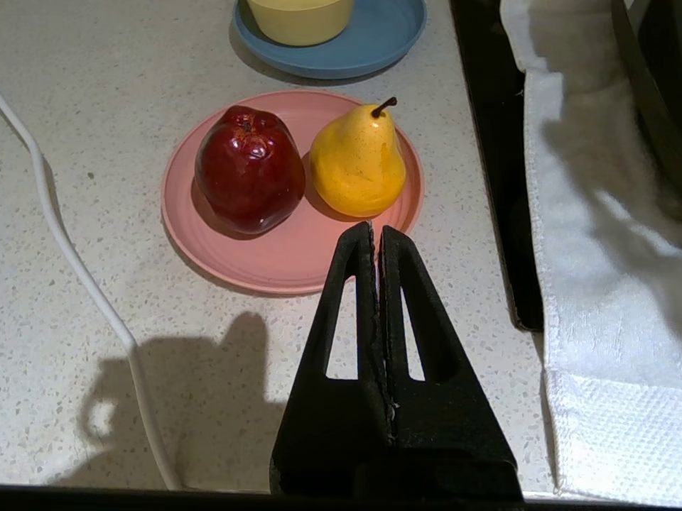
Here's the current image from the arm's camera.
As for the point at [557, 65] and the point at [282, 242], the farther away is the point at [557, 65].
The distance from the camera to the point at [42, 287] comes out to 33 cm.
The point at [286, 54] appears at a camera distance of 47 cm.
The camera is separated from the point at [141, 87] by 44 cm.
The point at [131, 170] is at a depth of 39 cm.
